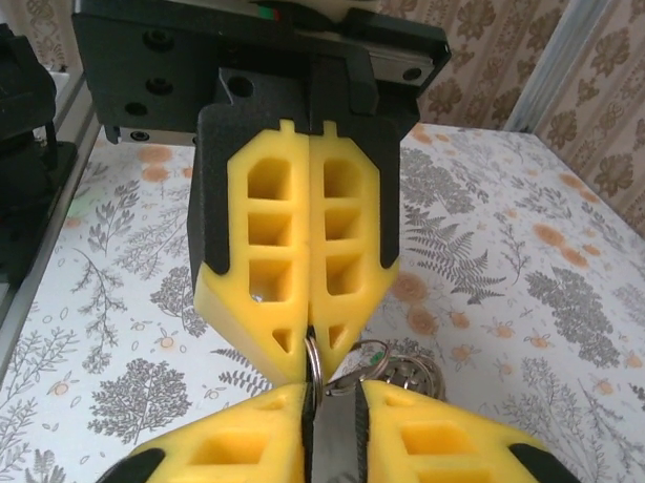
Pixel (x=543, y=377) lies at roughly 35 cm from the camera.
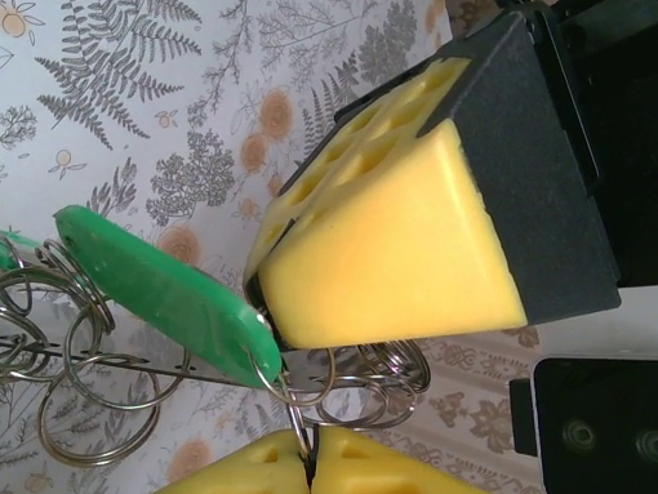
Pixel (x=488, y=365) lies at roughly 67 cm from the camera.
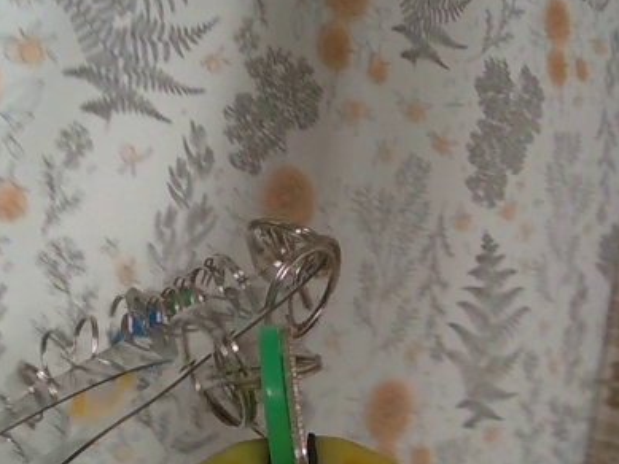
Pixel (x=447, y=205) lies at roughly 48 cm from the camera.
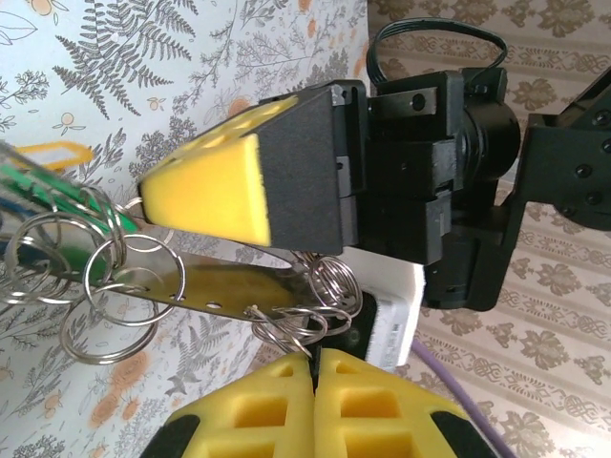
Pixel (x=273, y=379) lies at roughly 8 cm from the camera.
